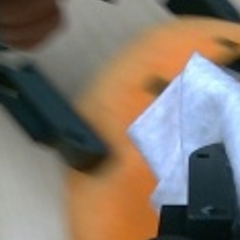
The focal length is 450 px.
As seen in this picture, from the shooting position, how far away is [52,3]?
0.200 metres

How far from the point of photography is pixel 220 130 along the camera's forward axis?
0.097 metres

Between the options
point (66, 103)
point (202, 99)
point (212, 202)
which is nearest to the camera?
point (212, 202)

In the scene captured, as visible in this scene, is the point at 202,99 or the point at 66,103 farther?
the point at 66,103

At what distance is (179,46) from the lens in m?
0.134

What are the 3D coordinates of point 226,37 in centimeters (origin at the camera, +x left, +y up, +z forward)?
(-3.2, 2.5, 13.3)

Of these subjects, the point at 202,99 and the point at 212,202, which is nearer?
the point at 212,202

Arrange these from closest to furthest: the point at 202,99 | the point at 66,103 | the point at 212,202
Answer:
the point at 212,202, the point at 202,99, the point at 66,103

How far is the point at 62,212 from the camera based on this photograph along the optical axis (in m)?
0.233

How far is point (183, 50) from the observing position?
0.434ft

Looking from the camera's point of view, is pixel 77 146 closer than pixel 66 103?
Yes

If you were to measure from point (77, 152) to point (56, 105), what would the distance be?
0.026m

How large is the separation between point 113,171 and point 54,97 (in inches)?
1.41

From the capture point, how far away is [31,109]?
143 millimetres

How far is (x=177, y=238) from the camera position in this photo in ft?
0.224

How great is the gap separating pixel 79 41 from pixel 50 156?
105 millimetres

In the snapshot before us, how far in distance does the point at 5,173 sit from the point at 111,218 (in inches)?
6.34

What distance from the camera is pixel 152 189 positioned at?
11.0 cm

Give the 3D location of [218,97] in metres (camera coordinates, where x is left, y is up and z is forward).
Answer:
(-0.022, 0.005, 0.099)

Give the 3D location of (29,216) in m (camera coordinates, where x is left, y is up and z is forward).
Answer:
(0.045, -0.050, 0.236)

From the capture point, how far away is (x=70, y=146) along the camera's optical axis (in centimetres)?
12.0

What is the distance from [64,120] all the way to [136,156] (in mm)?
27

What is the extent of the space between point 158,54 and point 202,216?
0.074 meters
